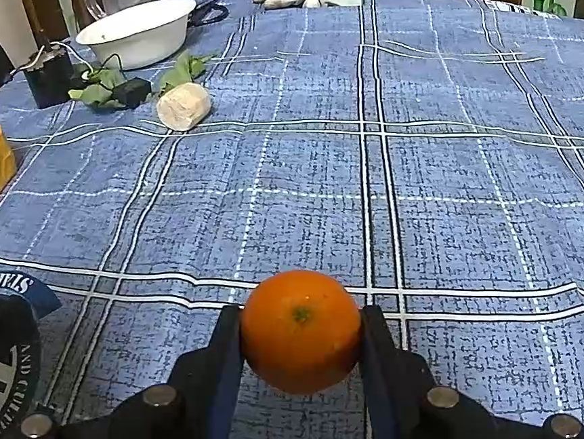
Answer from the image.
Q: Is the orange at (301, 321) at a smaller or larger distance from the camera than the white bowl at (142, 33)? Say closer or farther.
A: closer
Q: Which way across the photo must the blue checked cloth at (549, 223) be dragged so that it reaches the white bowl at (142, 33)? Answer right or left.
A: left
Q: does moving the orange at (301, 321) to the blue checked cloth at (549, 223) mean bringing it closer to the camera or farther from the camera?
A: farther
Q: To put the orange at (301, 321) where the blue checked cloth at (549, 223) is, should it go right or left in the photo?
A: right
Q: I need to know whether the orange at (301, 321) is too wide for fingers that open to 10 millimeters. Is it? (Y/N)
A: Y
